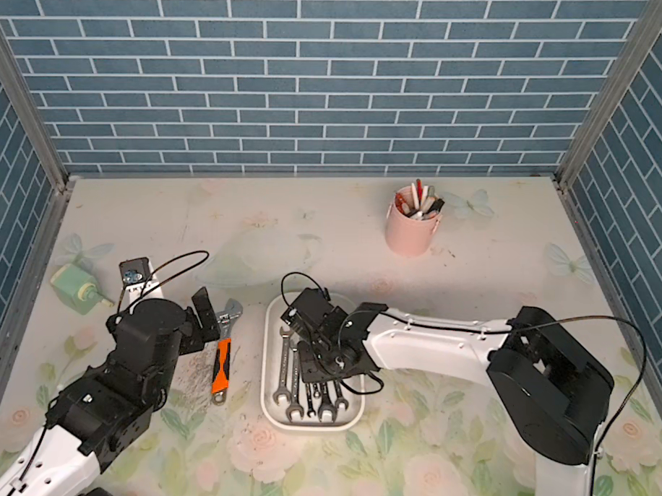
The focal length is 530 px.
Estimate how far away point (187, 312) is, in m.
0.681
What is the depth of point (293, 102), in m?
1.115
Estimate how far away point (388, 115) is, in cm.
113.8
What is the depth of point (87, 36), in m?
0.999
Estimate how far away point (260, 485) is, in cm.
81.3
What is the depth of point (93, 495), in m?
0.679
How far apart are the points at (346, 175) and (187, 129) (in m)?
0.384
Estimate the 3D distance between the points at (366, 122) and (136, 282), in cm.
67.8
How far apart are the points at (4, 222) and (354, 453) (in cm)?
78.2
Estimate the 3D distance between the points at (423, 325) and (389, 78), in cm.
61.7
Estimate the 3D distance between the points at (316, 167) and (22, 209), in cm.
64.7
